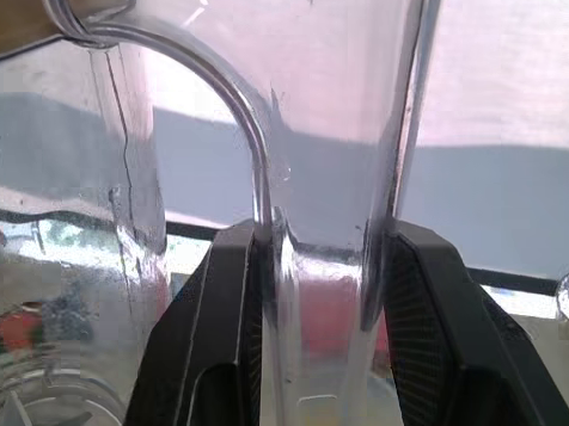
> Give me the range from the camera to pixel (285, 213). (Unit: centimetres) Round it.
8 cm
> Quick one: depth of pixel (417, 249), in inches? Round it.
3 in
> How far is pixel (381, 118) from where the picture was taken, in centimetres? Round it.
9 cm
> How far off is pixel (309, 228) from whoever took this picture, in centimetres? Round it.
8 cm
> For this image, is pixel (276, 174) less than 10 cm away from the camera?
Yes
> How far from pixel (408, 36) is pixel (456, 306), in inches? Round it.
2 in
